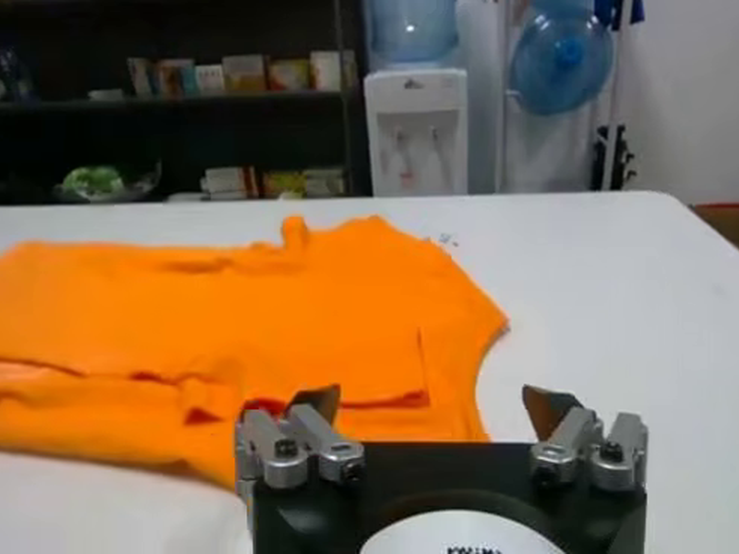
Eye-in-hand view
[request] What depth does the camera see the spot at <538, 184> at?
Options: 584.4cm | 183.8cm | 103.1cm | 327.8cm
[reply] 183.8cm
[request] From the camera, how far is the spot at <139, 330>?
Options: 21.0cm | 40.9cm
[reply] 40.9cm
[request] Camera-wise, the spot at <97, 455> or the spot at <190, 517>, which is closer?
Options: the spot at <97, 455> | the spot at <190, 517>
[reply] the spot at <190, 517>
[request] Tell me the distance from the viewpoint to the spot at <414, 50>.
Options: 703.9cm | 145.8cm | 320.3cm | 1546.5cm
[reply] 145.8cm
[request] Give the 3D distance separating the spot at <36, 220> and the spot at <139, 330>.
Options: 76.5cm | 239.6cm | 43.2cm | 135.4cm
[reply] 43.2cm
